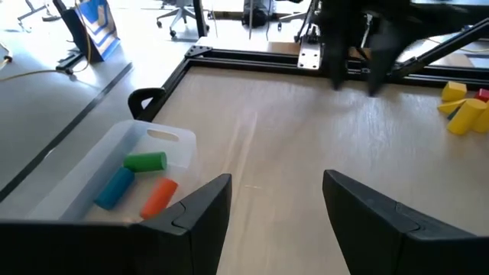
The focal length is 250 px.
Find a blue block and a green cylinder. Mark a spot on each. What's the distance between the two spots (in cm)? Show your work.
Blue block: at (123, 179), depth ~ 37.4 cm
Green cylinder: at (143, 163), depth ~ 38.6 cm
Offset in the image plane ~ 3.4 cm
Depth offset = 38.6 - 37.4 = 1.2 cm
Total distance = sqrt(offset in the image plane**2 + depth offset**2) = sqrt(3.4**2 + 1.2**2) = 3.6 cm
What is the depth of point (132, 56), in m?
2.519
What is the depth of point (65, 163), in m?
1.568
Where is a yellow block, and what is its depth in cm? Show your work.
Pixel: (474, 106)
Edge pixels: (458, 110), (474, 122)
Size in pixels = sqrt((474 - 458)**2 + (122 - 110)**2) = 20 px
Real size ~ 3.3 cm
Depth = focal length * real size / size in pixels = 250 * 3.3 / 20 = 41.2 cm
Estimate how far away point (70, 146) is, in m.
1.669
